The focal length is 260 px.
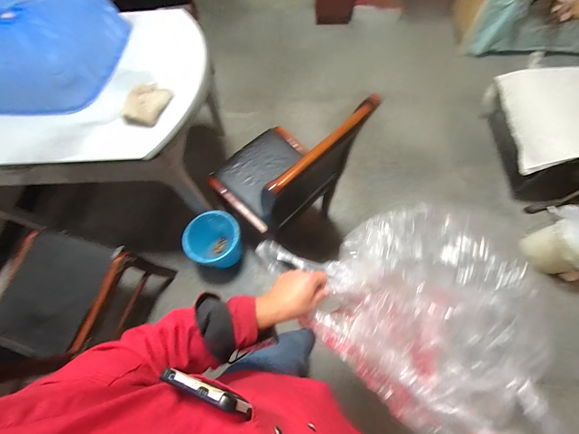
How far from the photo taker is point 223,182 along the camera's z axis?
3.906ft

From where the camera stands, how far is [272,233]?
1.08m

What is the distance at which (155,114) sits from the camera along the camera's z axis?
0.95 meters

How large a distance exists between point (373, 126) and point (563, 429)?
6.237ft

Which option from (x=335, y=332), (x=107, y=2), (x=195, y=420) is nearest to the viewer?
(x=195, y=420)

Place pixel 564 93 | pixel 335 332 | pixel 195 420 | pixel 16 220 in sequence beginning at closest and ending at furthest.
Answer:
pixel 195 420
pixel 335 332
pixel 564 93
pixel 16 220

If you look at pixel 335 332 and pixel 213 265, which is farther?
pixel 213 265

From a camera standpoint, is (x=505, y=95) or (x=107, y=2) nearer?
(x=107, y=2)

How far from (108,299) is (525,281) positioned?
206.6 centimetres

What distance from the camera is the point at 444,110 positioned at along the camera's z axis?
1800mm

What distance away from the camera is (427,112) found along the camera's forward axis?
1.85 m

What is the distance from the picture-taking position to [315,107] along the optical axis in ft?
6.87

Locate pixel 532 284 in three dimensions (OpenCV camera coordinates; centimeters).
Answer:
(132.1, 36.6, 141.5)

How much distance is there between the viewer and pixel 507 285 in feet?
1.16

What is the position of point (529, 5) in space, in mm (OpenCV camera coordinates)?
(1657, -1463, 1801)

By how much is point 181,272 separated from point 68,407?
138.9 centimetres

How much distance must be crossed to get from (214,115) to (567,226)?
6.706ft

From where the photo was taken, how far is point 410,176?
6.155ft

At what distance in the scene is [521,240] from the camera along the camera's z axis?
1519 mm

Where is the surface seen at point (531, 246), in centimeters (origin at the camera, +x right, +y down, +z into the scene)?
(130.0, 15.8, 139.6)

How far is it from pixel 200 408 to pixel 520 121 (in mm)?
2046

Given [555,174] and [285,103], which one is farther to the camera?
[285,103]

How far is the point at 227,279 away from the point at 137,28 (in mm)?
1334
